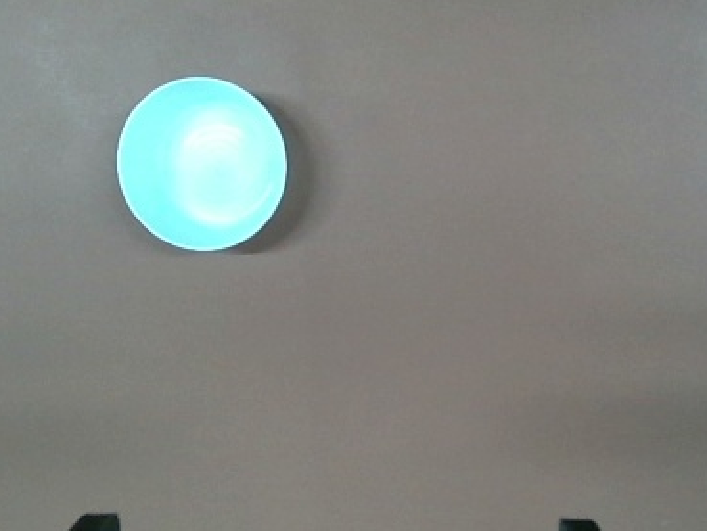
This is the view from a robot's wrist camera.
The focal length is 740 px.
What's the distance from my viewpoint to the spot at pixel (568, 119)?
0.532 m
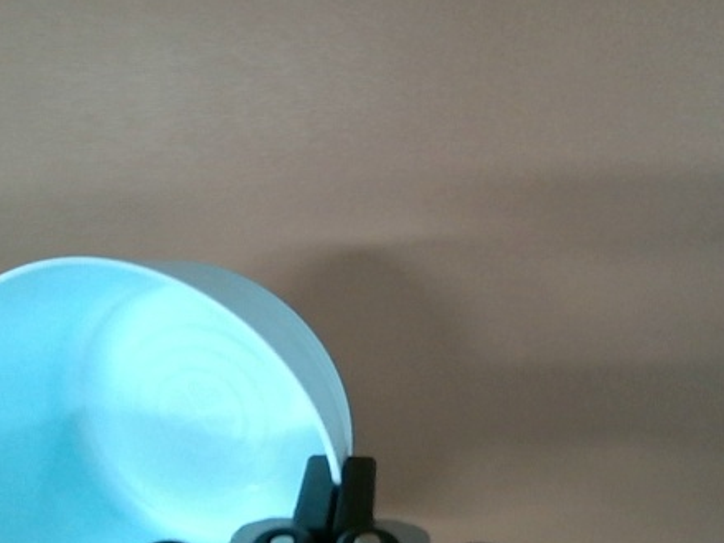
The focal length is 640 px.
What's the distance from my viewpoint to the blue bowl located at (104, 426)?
0.203 m
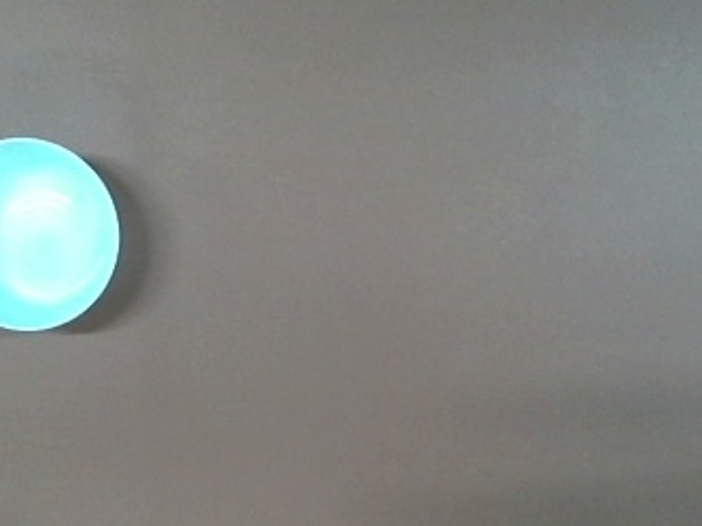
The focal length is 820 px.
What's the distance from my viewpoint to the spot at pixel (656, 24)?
0.570 m
